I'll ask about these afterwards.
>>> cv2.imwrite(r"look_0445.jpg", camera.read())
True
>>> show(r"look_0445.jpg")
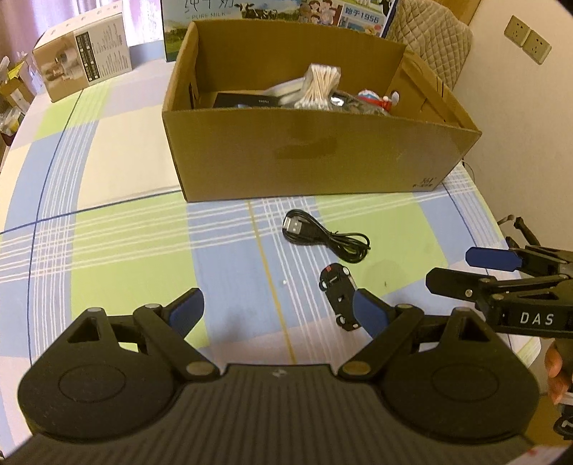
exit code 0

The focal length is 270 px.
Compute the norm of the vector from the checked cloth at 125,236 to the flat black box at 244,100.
21.6 cm.
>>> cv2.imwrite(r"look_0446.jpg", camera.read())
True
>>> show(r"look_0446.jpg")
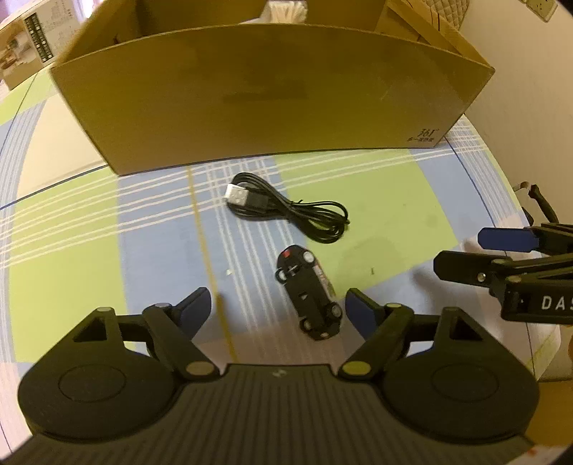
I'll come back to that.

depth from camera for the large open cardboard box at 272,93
16.0 cm.
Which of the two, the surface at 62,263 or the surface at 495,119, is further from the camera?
The surface at 495,119.
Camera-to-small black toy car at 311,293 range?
16.3 cm.
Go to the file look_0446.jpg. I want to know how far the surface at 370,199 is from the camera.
22.5 cm.
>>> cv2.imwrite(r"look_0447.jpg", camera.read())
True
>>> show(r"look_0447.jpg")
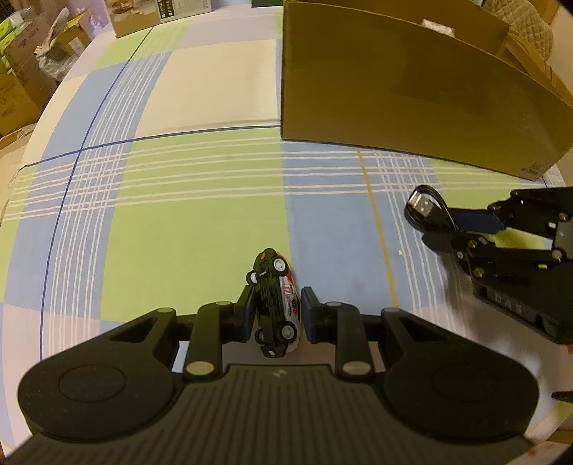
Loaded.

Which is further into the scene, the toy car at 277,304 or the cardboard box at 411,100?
The cardboard box.
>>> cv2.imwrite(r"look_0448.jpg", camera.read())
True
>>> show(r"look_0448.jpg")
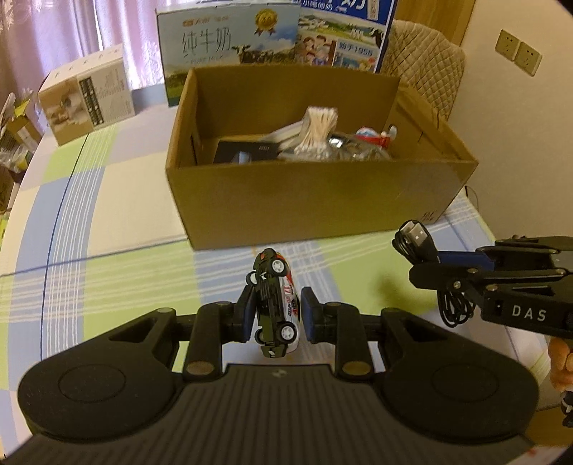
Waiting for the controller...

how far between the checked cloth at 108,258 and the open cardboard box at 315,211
25.3 cm.
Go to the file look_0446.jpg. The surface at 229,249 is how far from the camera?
19.6 cm.
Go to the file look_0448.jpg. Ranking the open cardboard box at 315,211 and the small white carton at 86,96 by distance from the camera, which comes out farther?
The small white carton.
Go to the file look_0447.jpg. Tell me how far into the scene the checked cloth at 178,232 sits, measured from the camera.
19.1 cm.
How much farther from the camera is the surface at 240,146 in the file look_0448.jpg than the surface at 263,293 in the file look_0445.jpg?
8.7 cm.
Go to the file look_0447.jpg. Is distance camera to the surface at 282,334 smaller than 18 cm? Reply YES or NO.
YES.
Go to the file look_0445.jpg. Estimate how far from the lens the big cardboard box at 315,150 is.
23.5 cm.
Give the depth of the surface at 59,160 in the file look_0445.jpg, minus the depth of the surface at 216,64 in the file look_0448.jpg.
-14.8 cm.
